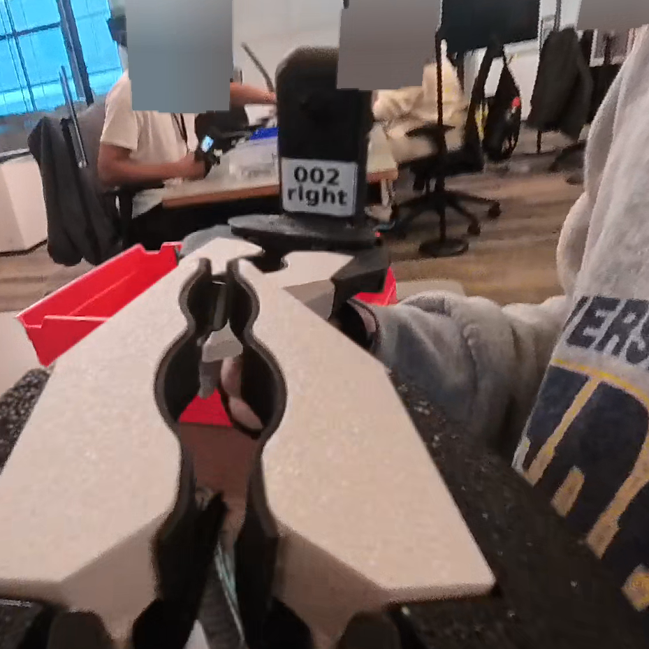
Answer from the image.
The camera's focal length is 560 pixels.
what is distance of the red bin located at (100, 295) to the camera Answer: About 21.9 in from the camera.
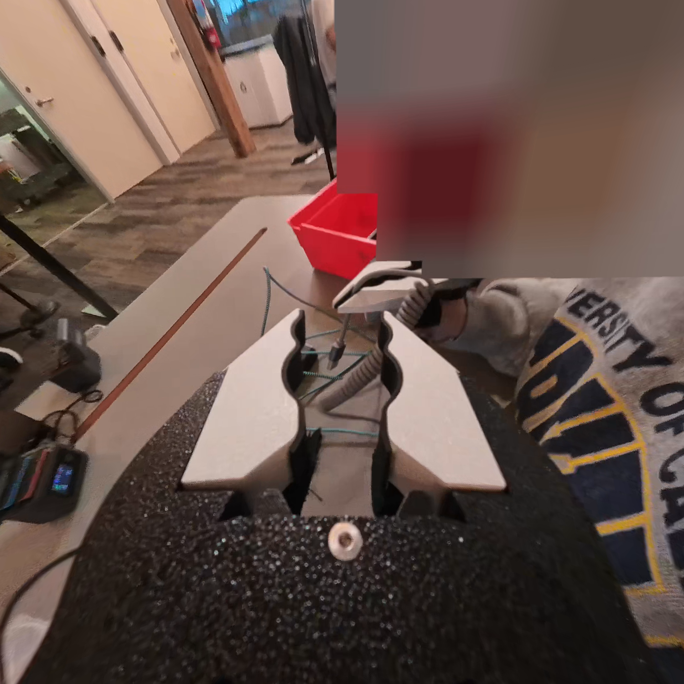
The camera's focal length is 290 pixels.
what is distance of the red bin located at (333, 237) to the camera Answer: About 16.8 in from the camera.
